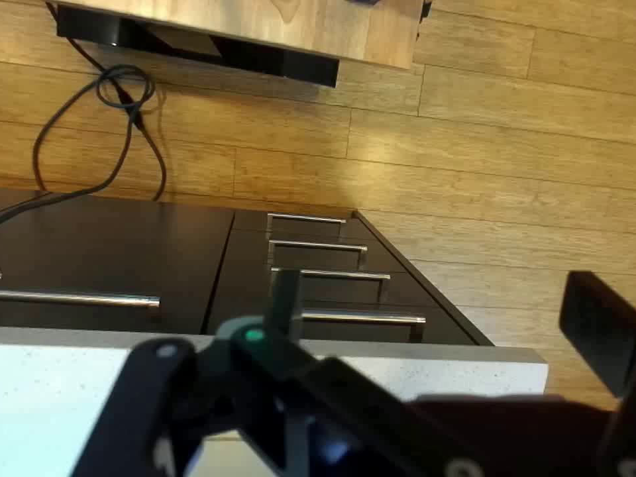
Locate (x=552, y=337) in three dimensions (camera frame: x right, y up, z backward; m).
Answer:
(0.779, -0.329, -1.578)

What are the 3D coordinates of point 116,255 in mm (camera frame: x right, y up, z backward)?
(-307, -26, -758)

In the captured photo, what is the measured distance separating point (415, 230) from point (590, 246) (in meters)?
0.579

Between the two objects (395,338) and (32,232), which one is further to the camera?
(32,232)

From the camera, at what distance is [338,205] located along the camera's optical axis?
1407 millimetres

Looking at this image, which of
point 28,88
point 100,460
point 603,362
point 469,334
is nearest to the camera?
point 100,460

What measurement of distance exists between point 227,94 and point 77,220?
54.3cm

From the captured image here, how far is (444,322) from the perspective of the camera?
0.608 metres

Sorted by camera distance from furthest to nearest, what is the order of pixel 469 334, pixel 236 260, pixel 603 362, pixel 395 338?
pixel 236 260, pixel 469 334, pixel 395 338, pixel 603 362

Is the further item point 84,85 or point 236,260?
point 84,85

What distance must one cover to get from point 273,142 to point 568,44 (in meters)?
0.882

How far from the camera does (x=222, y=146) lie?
4.395 feet

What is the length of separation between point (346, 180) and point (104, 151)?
659mm

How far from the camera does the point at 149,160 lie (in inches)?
52.50

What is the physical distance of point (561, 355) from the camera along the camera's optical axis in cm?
159.7

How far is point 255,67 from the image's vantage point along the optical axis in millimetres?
1221

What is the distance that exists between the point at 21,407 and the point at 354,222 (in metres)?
0.886

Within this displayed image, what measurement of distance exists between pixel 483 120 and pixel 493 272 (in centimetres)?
47.0

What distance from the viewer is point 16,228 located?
33.54 inches

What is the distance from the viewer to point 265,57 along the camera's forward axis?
1.207 m

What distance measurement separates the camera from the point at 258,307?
60.6cm

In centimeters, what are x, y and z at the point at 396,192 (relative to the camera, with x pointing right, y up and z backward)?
(23.0, 13.5, -141.1)

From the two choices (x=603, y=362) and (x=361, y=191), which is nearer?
(x=603, y=362)
